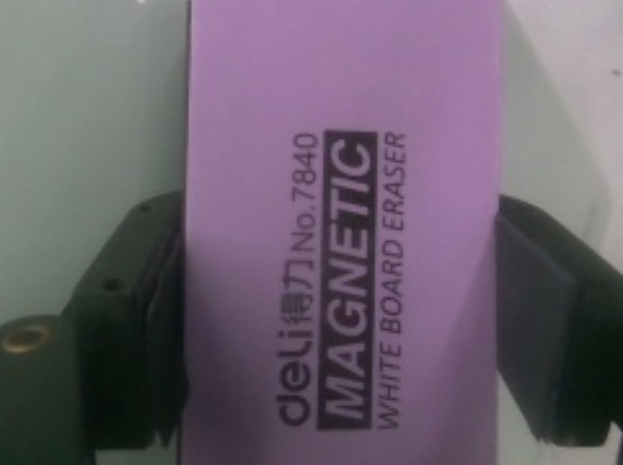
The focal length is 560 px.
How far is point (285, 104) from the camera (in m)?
0.08
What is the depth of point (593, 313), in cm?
6.8
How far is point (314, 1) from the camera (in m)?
0.09
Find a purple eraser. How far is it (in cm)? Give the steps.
Location: (347, 45)
Endpoints: (187, 219), (492, 223)
Apparent span = sqrt((492 - 187)^2 + (223 - 219)^2) = 305 px
True span ≈ 4.6 cm
Distance from the camera = focal length * true span / apparent span = 560 * 4.6 / 305 = 8.4 cm
